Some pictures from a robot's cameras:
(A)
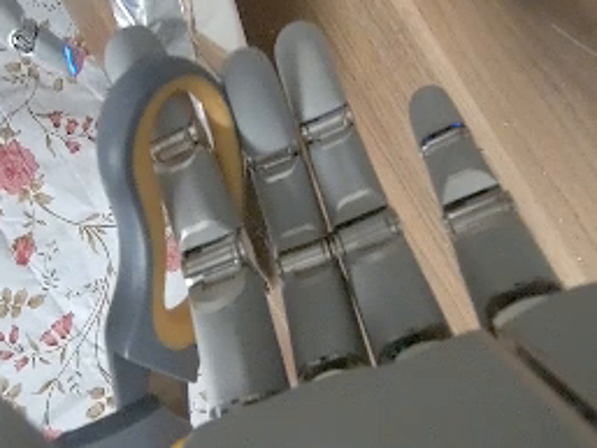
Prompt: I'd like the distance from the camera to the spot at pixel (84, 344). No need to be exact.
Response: 74 centimetres

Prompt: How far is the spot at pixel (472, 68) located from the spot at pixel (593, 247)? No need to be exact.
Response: 8 centimetres

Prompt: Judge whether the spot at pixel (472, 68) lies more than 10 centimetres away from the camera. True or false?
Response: true

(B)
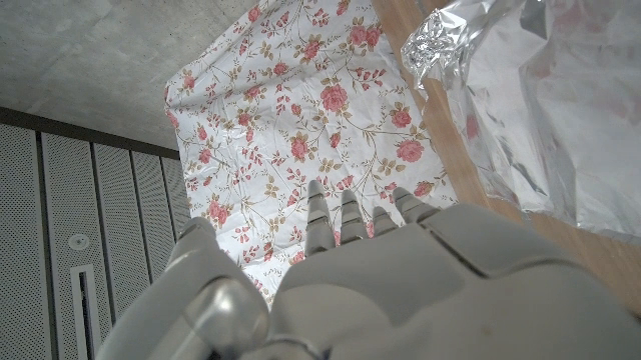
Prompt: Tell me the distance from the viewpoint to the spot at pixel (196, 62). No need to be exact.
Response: 95 centimetres

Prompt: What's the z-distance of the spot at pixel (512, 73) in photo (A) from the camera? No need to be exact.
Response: 22 centimetres

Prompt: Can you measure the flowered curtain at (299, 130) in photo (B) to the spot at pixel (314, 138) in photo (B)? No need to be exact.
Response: 6 centimetres

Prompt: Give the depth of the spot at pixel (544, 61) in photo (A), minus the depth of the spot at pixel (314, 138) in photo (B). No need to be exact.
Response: -50 centimetres

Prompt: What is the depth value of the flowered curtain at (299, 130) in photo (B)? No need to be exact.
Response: 72 centimetres

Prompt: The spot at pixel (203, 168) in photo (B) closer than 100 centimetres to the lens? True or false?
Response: true

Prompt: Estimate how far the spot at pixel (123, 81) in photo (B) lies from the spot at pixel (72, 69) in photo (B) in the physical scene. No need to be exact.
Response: 17 centimetres

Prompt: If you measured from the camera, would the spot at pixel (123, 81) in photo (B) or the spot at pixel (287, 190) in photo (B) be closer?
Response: the spot at pixel (287, 190) in photo (B)

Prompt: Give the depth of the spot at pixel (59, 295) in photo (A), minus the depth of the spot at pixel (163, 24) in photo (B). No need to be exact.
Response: -16 centimetres

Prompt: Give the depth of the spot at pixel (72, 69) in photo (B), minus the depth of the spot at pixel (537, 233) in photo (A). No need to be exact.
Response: 70 centimetres

